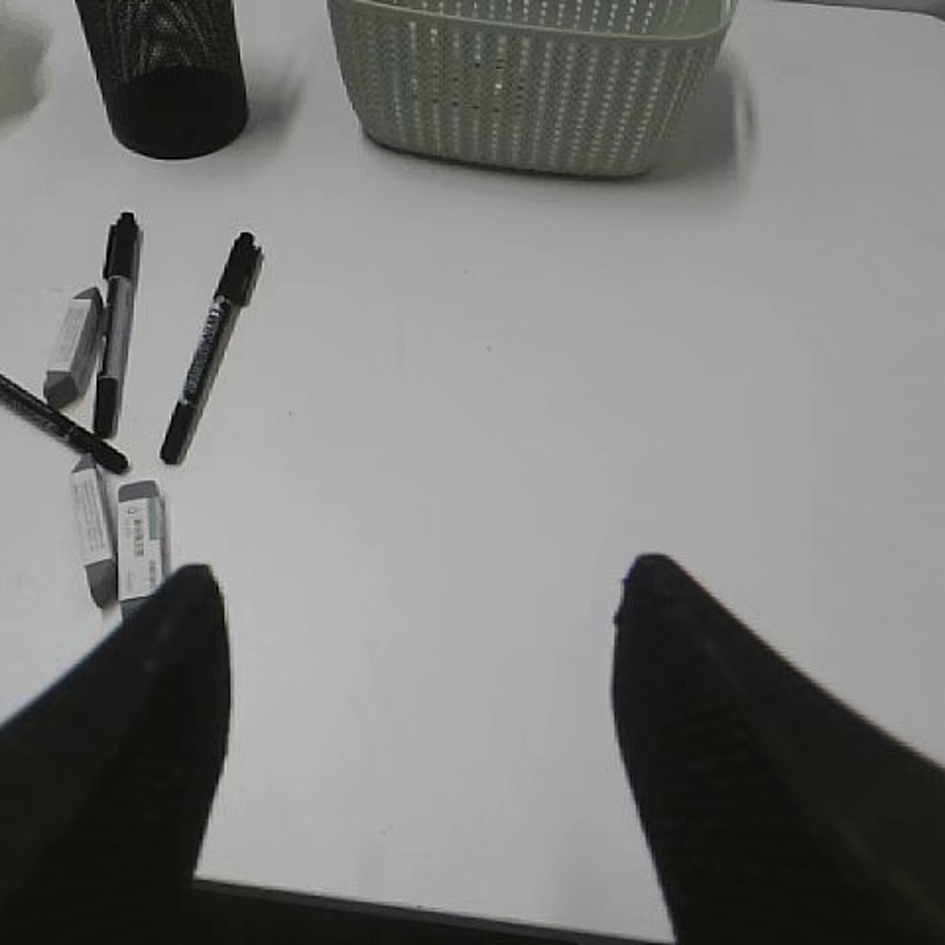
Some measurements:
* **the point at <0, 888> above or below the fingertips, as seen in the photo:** Below.
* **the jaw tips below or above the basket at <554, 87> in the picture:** Below.
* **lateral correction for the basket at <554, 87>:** Right 66 mm.
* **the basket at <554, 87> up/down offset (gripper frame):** Up 34 mm.
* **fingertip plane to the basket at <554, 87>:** 379 mm.
